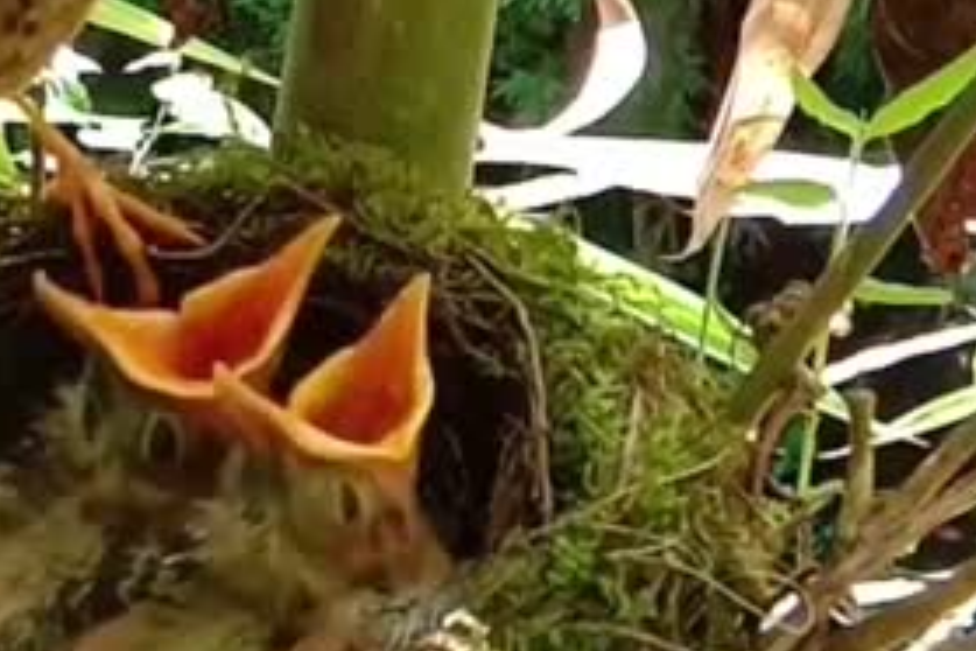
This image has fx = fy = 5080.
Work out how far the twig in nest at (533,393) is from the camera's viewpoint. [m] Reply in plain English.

By my estimate, the twig in nest at (533,393) is 0.652 m from the camera.

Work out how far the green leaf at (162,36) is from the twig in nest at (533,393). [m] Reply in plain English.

The distance of the green leaf at (162,36) from the twig in nest at (533,393) is about 0.115 m.

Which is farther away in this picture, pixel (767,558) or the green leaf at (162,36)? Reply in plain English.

Of pixel (767,558) and the green leaf at (162,36), the one farther from the camera is the green leaf at (162,36).

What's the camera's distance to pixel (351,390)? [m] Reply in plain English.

The camera sees pixel (351,390) at a depth of 0.667 m.

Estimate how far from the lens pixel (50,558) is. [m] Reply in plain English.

Measured from the camera, pixel (50,558) is 0.679 m away.

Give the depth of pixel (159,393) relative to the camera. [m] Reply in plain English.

The camera's distance to pixel (159,393) comes out to 0.670 m.

